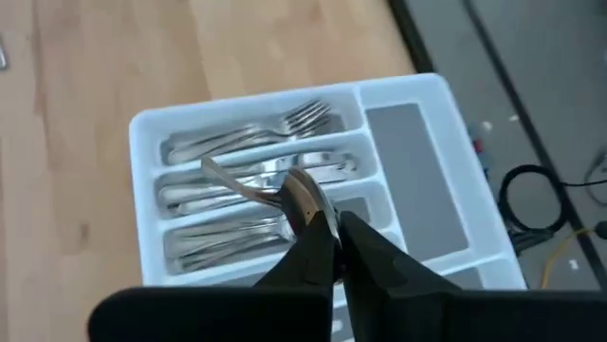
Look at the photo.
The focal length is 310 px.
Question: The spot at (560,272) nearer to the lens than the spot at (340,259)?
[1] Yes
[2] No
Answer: [2]

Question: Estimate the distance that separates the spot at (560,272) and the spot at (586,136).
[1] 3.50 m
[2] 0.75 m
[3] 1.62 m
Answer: [2]

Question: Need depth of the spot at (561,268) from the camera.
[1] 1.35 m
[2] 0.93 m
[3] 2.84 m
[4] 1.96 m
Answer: [1]

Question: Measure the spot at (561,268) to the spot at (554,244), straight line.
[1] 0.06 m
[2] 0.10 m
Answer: [2]

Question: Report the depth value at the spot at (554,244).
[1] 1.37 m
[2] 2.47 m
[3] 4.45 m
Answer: [1]

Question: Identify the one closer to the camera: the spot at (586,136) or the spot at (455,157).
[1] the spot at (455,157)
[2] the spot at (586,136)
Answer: [1]

